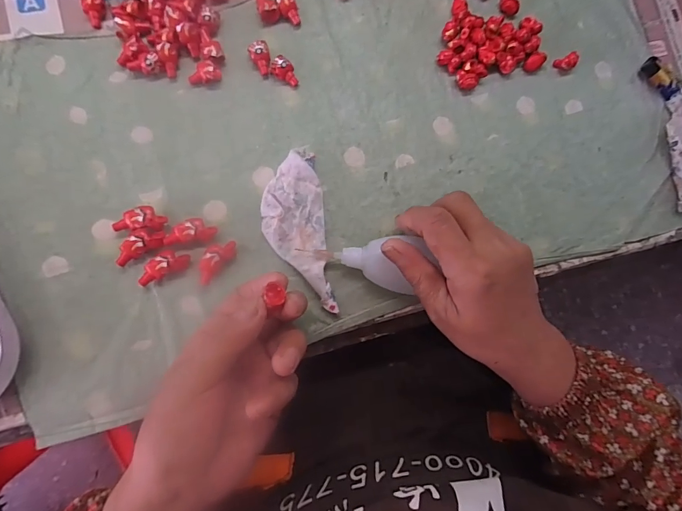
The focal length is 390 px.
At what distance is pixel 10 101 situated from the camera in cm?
29.9

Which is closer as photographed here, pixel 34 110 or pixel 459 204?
pixel 459 204

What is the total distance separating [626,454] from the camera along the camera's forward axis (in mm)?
256

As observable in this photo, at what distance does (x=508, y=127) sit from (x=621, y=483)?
11.34 inches

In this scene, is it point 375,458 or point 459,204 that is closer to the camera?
point 459,204

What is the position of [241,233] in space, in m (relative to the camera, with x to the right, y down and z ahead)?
(-0.080, -0.019, 0.315)

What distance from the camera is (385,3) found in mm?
331

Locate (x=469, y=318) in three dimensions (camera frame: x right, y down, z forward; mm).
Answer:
(87, 42, 262)

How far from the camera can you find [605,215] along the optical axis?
0.337m

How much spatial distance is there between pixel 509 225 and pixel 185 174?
276mm

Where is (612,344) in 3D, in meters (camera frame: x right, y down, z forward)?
(0.776, 0.252, 1.099)

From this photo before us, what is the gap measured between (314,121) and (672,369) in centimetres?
132.3

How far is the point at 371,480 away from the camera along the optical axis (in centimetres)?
29.5

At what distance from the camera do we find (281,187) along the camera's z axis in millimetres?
308

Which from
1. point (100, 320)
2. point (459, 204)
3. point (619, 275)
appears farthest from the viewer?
point (619, 275)

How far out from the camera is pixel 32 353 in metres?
0.297

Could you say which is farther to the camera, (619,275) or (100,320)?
(619,275)

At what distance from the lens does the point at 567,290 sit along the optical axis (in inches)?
43.30

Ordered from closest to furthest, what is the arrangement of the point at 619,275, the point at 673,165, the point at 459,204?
1. the point at 459,204
2. the point at 673,165
3. the point at 619,275

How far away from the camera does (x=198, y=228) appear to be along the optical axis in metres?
0.301

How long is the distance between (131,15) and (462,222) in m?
0.303

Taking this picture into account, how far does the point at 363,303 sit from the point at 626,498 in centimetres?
22.3

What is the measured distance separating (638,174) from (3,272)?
1.735 feet
